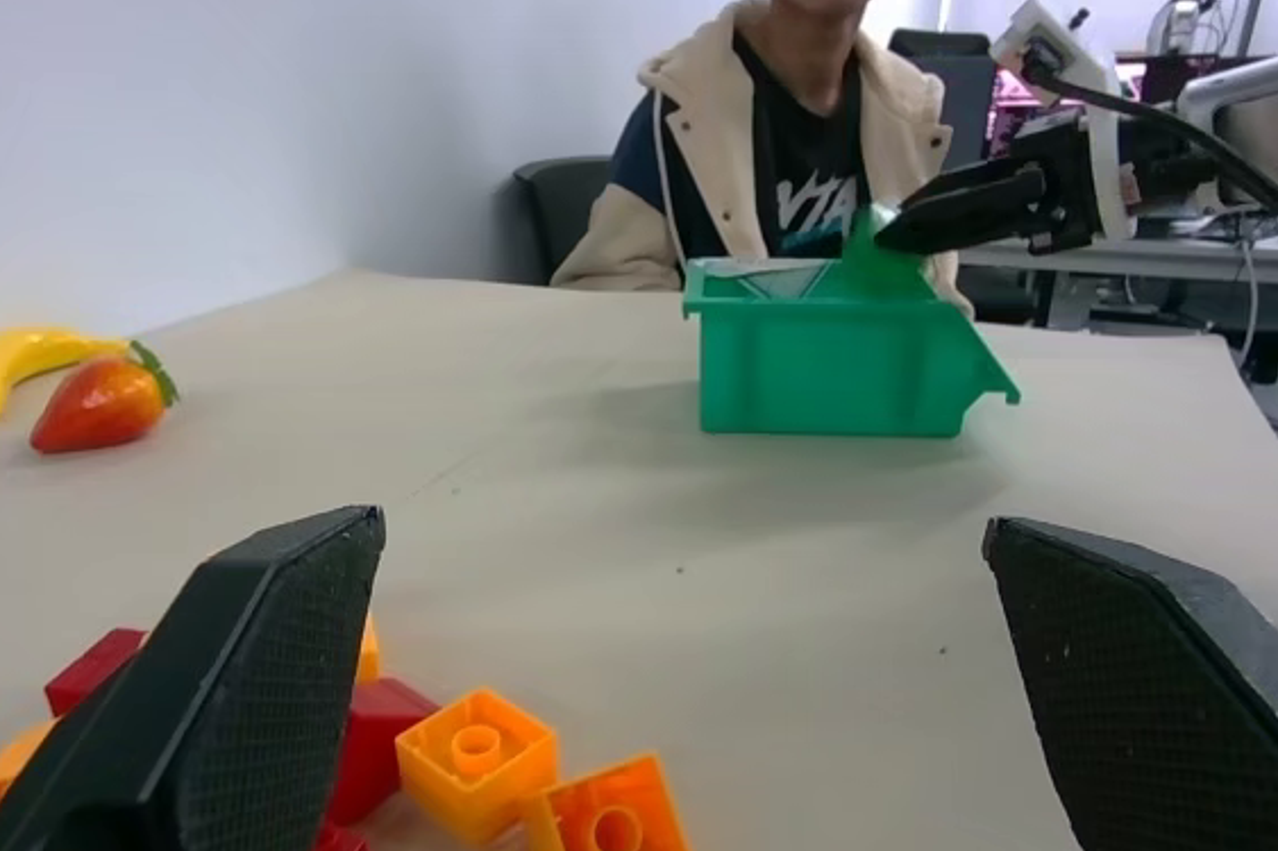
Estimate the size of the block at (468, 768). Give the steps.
Real size ≈ 3.5 cm
Opposite edges: (426, 811), (524, 713)
Size in the image = √((524 - 426)² + (811 - 713)²) = 139 px
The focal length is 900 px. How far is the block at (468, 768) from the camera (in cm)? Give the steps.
Distance from the camera = focal length × real size / size in the image = 900 × 3.5 / 139 = 22.7 cm
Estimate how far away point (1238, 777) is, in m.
0.064
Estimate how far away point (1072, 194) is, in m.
0.414
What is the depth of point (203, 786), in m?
0.061
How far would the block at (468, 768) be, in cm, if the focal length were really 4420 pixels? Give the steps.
Distance from the camera = focal length × real size / size in the image = 4420 × 3.5 / 139 = 111.3 cm
